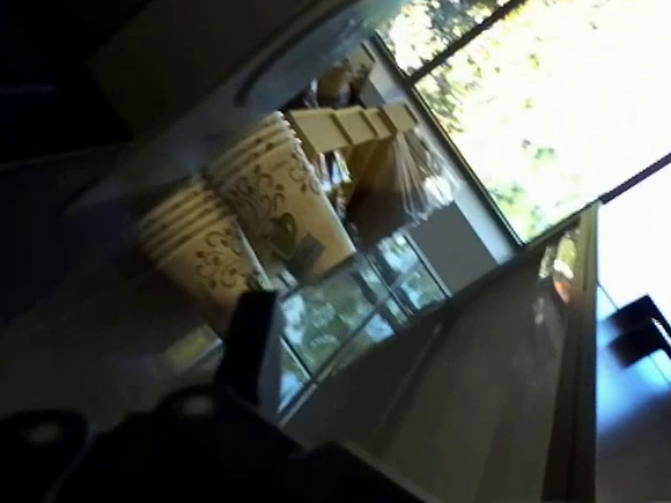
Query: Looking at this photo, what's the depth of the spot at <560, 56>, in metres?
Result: 4.074 m
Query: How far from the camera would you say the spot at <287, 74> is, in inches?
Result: 13.3 in
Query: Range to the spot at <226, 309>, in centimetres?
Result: 78.5 cm
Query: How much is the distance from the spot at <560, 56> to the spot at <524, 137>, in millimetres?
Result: 426 mm
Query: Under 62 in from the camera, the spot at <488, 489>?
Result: yes
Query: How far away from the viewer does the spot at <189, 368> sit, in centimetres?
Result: 88.8 cm
